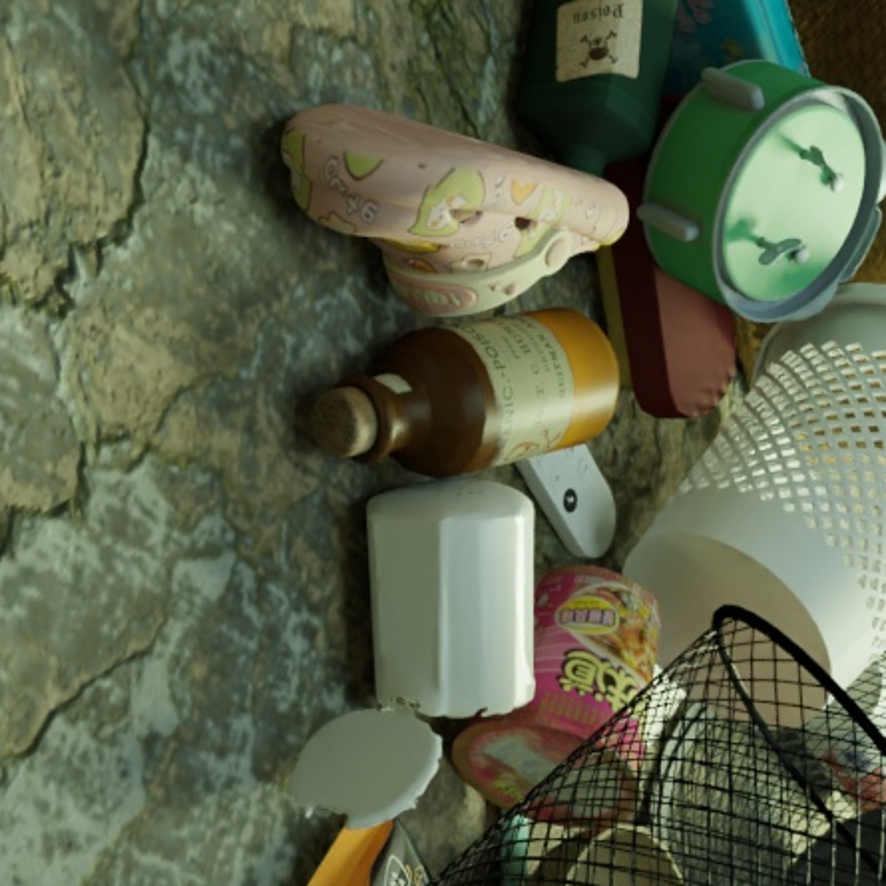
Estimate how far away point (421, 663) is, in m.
0.77
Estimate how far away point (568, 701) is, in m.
0.88
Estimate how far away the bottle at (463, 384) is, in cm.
83.3
